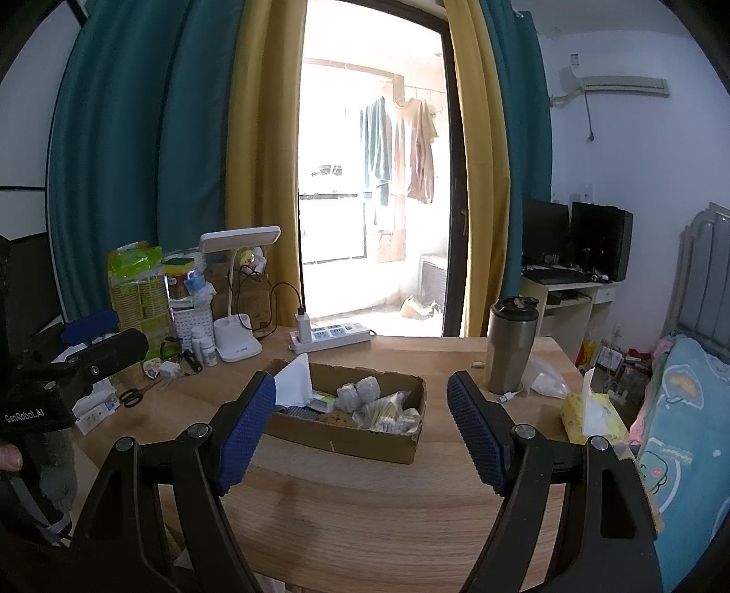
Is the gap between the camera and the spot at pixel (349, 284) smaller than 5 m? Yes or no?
Yes.
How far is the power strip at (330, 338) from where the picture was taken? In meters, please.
0.647
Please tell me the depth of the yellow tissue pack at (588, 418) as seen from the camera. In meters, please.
0.264
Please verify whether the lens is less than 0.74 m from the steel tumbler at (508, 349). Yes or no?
Yes.
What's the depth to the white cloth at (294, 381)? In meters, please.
0.414
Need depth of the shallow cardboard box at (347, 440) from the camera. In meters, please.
0.328
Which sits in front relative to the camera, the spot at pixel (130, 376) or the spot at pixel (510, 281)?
spot at pixel (130, 376)
